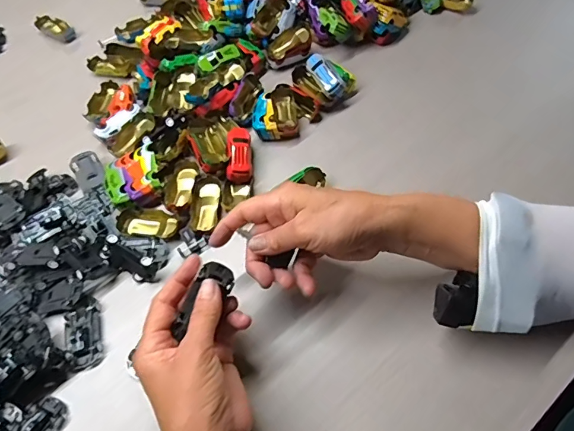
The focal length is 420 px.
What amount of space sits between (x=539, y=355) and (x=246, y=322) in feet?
0.83

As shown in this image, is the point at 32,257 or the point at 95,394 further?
the point at 32,257

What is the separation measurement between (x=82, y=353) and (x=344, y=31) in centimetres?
47.1

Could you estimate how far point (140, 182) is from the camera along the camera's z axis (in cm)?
45.3

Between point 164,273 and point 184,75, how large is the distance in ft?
0.90

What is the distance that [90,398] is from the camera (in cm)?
37.9

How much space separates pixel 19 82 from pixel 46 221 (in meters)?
0.28

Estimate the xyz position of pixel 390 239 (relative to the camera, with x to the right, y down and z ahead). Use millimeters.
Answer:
(83, 18, 328)

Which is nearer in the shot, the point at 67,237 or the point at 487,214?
the point at 487,214

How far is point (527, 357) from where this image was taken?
363 mm

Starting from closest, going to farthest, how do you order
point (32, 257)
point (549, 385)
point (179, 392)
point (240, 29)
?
point (179, 392), point (549, 385), point (32, 257), point (240, 29)

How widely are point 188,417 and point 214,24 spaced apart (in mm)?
489

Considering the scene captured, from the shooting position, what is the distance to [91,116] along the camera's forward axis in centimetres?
53.2

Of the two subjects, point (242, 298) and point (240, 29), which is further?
point (240, 29)

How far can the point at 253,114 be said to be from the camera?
0.50 meters

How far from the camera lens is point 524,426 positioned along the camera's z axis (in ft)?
1.14

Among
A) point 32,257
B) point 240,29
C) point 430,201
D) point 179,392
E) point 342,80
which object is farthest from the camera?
point 240,29

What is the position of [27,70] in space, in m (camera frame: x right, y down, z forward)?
(-0.375, -0.212, 0.605)

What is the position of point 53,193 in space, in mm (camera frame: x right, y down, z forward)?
(-257, -26, 470)

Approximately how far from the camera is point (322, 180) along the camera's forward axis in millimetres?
457

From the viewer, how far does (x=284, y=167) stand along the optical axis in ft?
1.62

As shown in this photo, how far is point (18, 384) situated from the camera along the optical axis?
368 millimetres

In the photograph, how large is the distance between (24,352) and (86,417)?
0.246 ft
